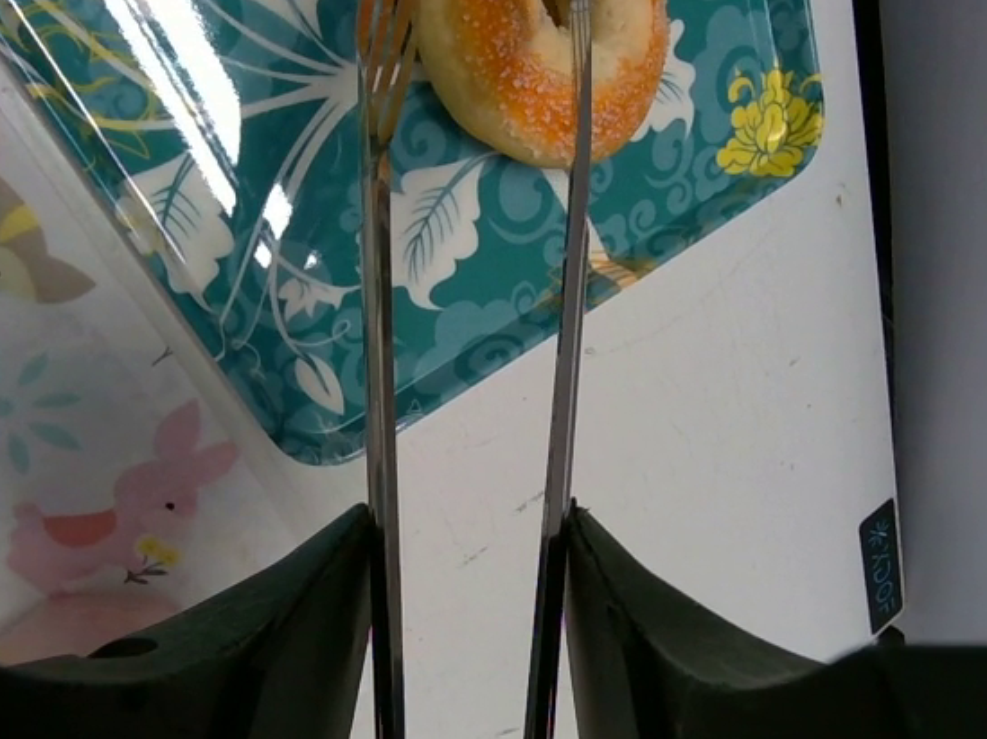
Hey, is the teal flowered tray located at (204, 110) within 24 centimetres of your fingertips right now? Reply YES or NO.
YES
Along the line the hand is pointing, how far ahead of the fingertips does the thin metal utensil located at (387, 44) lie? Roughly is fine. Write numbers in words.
fifteen centimetres
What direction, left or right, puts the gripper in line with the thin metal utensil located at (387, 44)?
left
